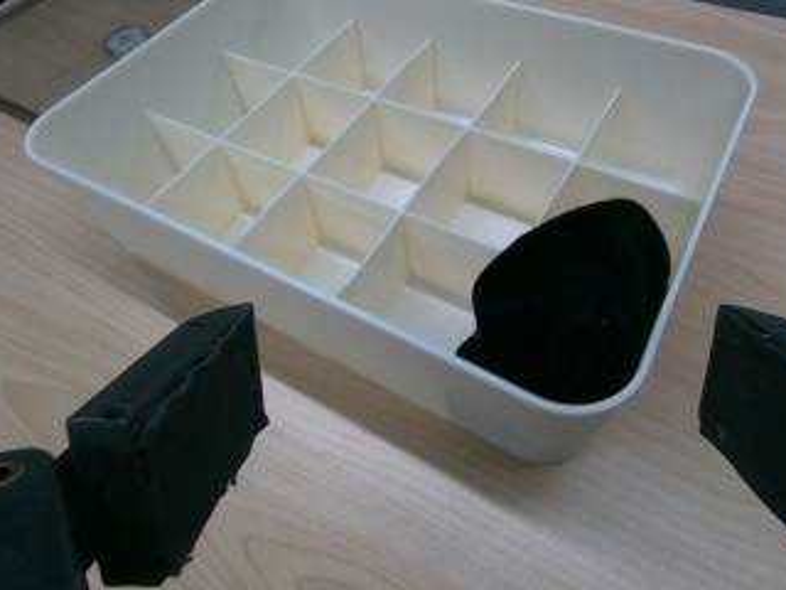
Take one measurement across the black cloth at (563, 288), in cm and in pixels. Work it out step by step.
True span ≈ 5.8 cm
Edges: (491, 260), (651, 324)
Apparent span = sqrt((651 - 491)^2 + (324 - 260)^2) = 172 px
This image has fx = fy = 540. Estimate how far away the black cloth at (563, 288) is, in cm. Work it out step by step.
Depth = focal length * true span / apparent span = 540 * 5.8 / 172 = 18.2 cm
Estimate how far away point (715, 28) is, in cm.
38.5
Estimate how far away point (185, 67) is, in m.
0.308
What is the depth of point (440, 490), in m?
0.219
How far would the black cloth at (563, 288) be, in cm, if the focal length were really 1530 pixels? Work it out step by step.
Depth = focal length * true span / apparent span = 1530 * 5.8 / 172 = 51.6 cm
